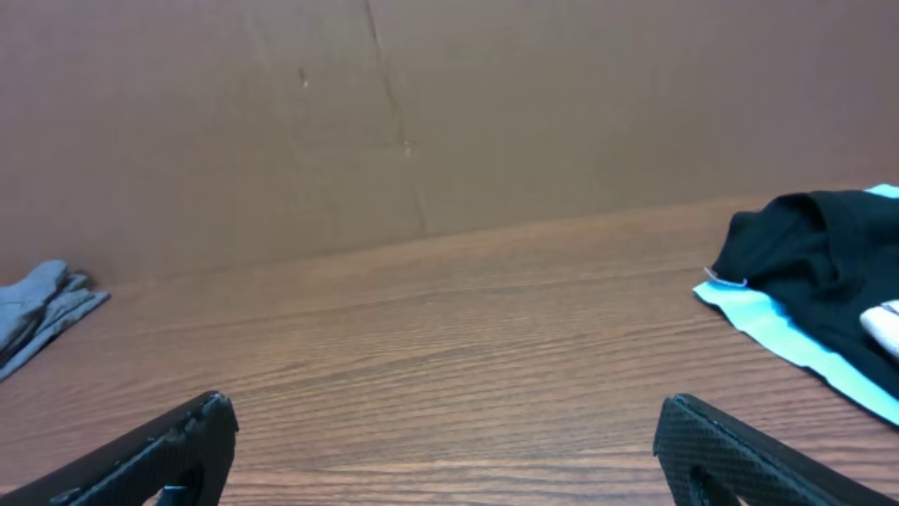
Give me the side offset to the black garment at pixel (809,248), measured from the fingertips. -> 29.5 centimetres to the right to line up with the black garment at pixel (809,248).
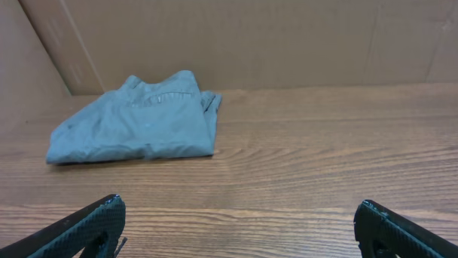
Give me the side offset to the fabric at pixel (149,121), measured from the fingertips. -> 16.5 centimetres to the left to line up with the fabric at pixel (149,121).
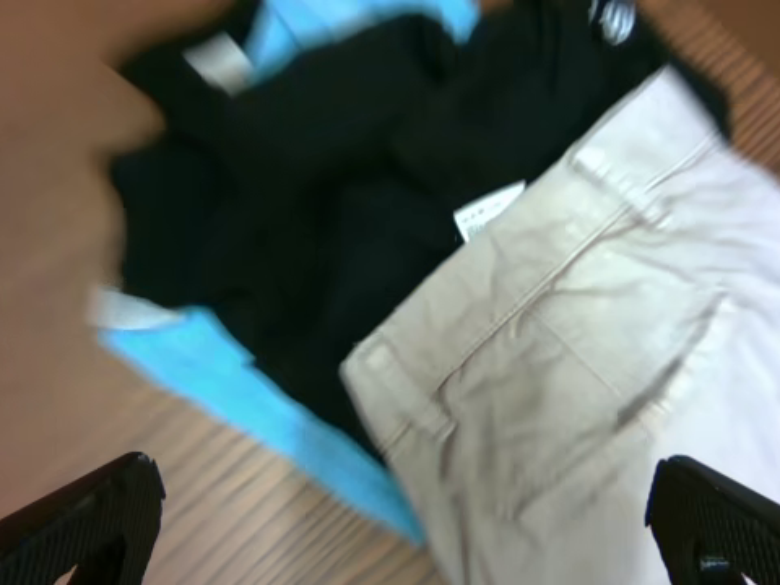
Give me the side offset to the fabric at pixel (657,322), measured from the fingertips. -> 11.0 centimetres to the right to line up with the fabric at pixel (657,322).
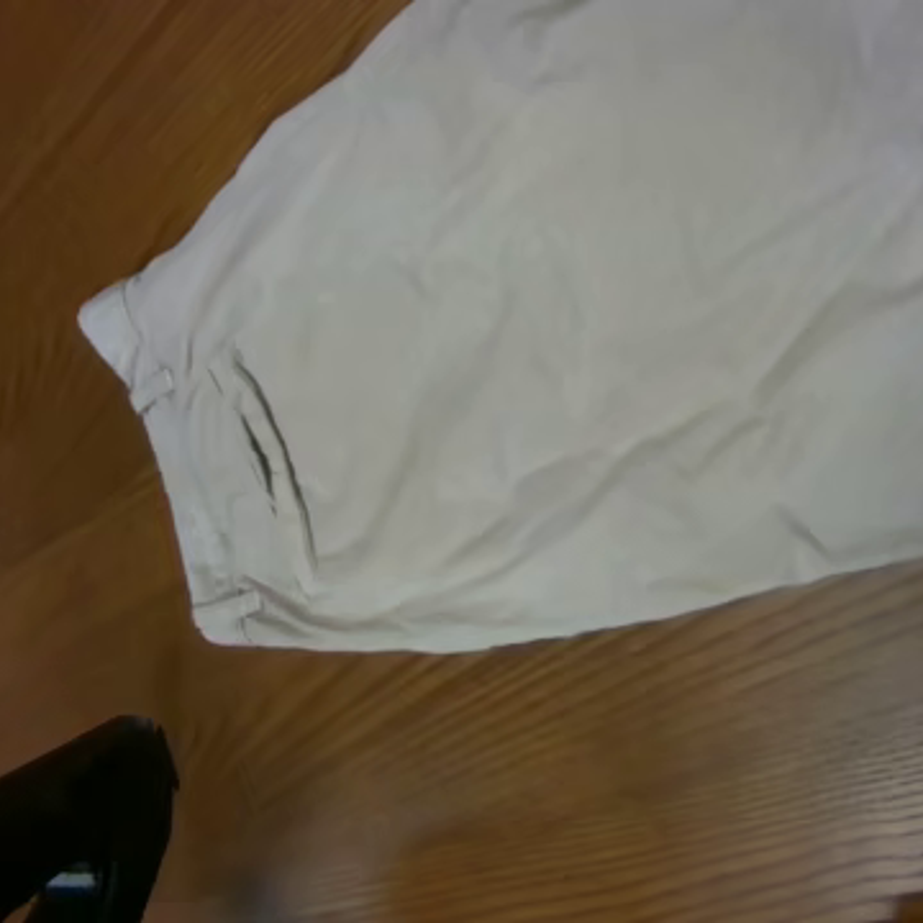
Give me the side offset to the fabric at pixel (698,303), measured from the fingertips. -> 5.8 centimetres to the right to line up with the fabric at pixel (698,303).
